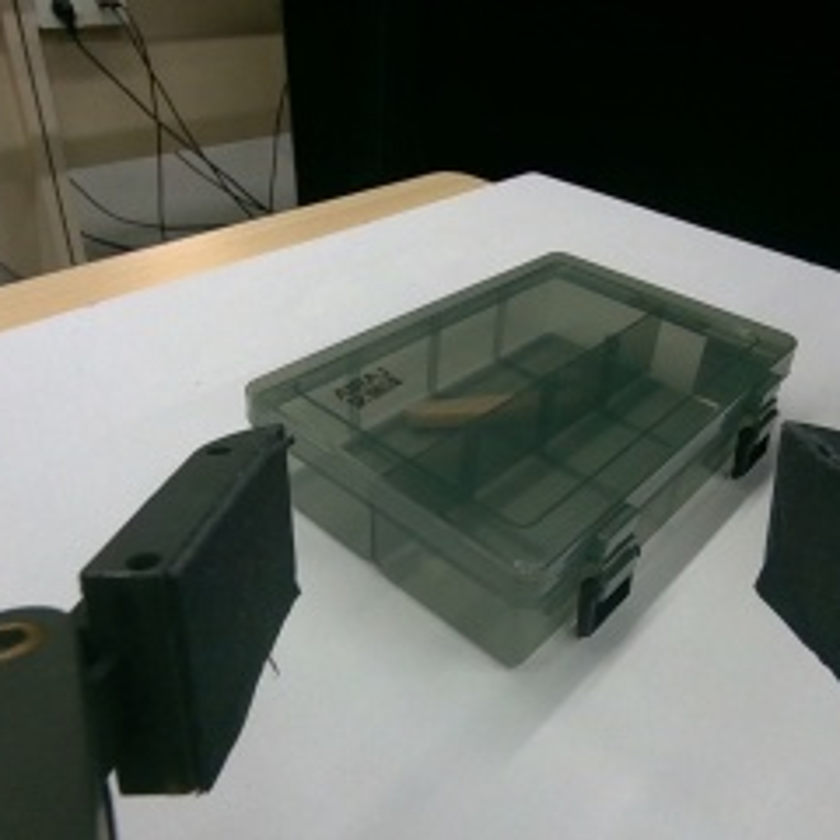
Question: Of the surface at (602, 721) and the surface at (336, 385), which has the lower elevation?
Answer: The surface at (602, 721)

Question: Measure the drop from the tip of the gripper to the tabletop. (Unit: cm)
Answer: 13 centimetres

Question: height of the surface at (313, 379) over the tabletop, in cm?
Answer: 4 centimetres

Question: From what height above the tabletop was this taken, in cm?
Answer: 20 centimetres

